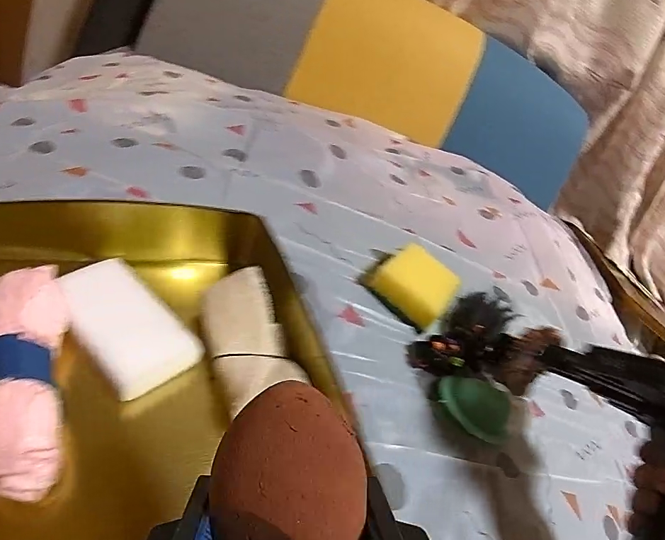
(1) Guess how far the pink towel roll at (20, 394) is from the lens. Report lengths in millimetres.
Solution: 154 mm
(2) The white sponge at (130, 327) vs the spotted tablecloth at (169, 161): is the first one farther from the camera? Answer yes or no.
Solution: no
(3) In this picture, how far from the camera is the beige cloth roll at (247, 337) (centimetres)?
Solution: 26.0 cm
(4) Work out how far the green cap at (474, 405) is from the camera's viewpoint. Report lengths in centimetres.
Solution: 31.4 cm
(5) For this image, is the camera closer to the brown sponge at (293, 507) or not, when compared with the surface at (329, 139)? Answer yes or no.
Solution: yes
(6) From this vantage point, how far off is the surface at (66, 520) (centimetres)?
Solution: 15.3 cm
